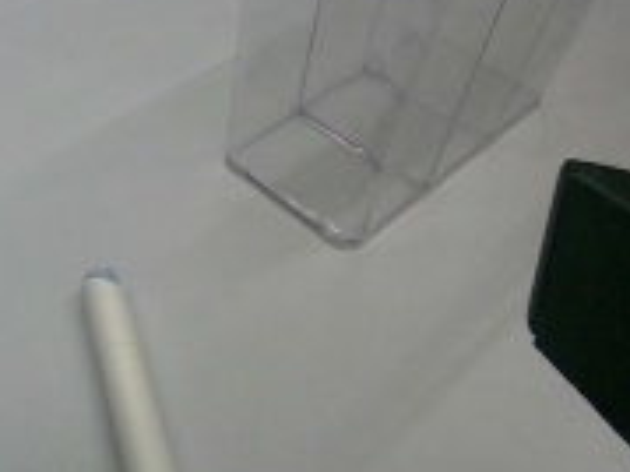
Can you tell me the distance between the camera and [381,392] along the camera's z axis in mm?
226

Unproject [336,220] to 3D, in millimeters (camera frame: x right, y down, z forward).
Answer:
(6, -5, 260)

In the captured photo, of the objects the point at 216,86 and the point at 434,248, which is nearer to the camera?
the point at 434,248

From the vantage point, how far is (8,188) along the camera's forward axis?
254 millimetres

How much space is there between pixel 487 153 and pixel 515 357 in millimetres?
93

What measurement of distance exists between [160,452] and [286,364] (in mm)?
50

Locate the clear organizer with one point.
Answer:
[427, 19]

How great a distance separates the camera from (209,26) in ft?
1.11

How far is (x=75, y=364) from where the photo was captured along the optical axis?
212 millimetres

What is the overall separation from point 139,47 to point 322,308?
0.15 metres

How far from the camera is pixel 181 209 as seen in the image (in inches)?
10.26

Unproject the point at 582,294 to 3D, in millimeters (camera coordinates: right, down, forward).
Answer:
(27, 6, 88)

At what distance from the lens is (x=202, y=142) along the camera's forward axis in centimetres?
28.6

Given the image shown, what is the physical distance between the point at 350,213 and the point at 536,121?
0.11m

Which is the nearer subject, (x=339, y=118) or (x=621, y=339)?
(x=621, y=339)

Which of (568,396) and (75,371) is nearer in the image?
(75,371)

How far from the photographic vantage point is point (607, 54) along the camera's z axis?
1.192 feet

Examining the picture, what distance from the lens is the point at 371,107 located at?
22.2 cm
